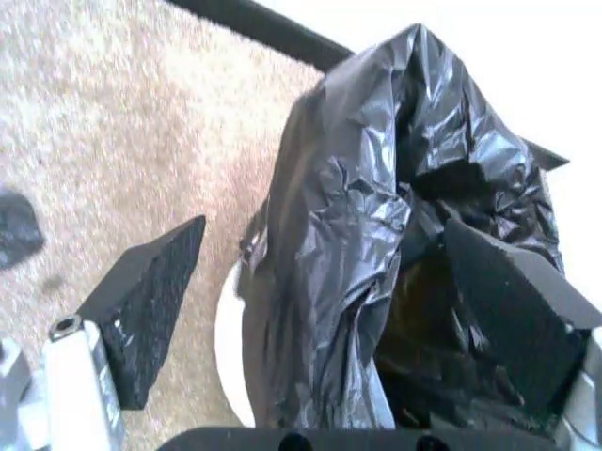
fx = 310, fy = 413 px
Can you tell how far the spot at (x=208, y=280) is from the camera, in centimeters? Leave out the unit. 39
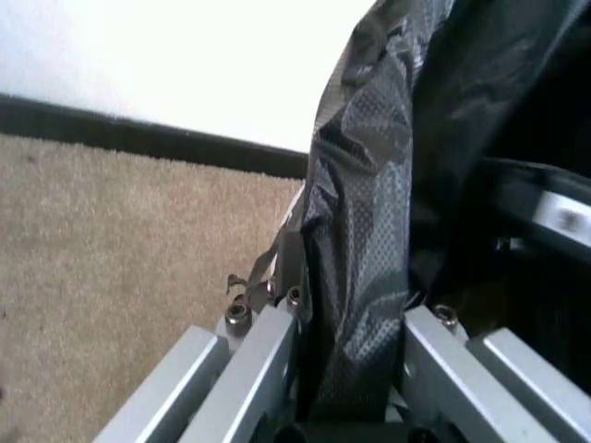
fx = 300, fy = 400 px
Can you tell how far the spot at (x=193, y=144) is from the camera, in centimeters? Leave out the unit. 51
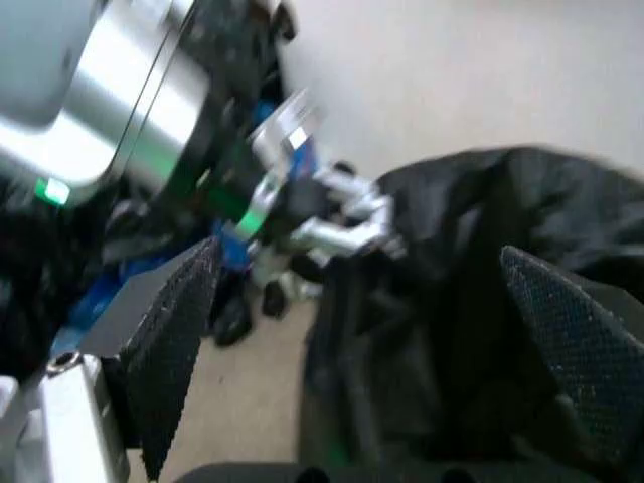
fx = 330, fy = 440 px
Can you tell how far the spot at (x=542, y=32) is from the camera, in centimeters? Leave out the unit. 43
